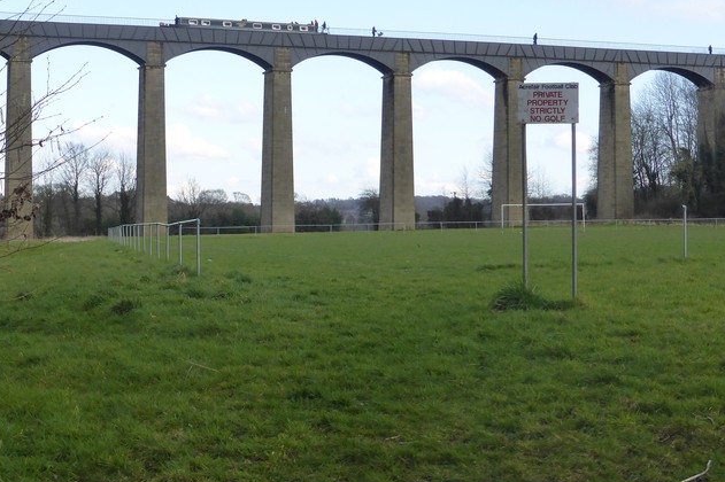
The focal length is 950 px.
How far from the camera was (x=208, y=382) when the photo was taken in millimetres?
7892

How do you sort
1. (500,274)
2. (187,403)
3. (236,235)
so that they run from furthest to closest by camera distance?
(236,235), (500,274), (187,403)

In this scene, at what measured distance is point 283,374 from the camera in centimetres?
806

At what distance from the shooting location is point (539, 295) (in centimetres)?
1088

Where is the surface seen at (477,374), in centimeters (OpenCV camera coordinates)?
(95, 111, 798)

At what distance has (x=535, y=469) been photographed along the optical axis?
6118mm

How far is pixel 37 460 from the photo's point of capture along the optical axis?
600 centimetres

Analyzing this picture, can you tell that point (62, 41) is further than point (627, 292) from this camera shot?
Yes

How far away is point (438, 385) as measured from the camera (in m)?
7.70

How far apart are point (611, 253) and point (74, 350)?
49.9 ft

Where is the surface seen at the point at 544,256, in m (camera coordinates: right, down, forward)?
(4.02, 0.34, 21.37)

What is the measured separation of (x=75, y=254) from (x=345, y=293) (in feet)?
57.0

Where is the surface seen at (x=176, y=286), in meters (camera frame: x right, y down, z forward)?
(-2.49, 0.61, 12.70)

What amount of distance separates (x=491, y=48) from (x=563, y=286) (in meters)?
57.1

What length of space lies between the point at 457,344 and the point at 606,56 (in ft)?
213

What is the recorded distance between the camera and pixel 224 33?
62.3m

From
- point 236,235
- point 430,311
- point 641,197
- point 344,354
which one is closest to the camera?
point 344,354

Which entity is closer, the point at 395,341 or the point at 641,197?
the point at 395,341

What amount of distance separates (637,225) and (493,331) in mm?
55025

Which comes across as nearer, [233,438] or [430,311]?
[233,438]

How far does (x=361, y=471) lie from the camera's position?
614cm

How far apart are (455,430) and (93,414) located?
8.65ft

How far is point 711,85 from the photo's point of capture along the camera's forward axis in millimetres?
72316
